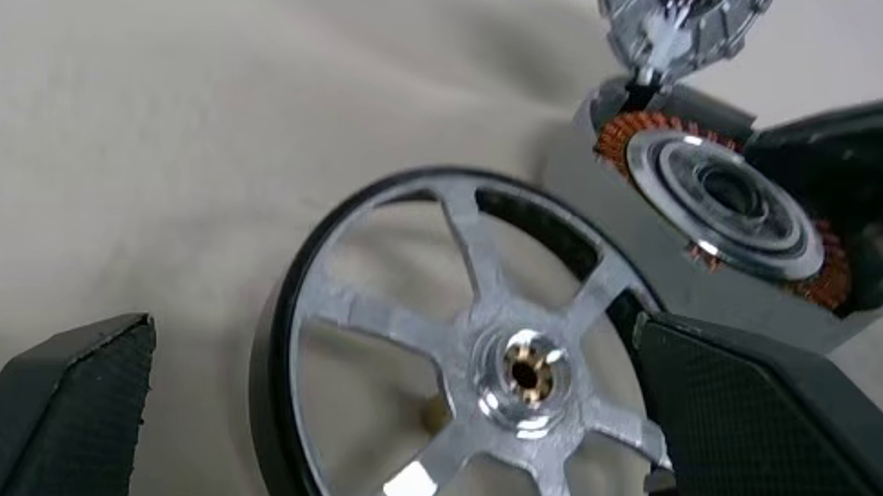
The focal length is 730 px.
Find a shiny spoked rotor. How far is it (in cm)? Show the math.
Location: (522, 393)
Edges: (256, 446), (603, 396)
Size in the image = √((603 − 256)² + (446 − 396)²) = 351 px
Actual size ≈ 6.1 cm
Distance from the camera = focal length × actual size / size in the image = 730 × 6.1 / 351 = 12.7 cm
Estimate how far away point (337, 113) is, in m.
0.197
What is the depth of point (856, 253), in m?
0.191
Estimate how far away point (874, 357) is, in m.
0.204
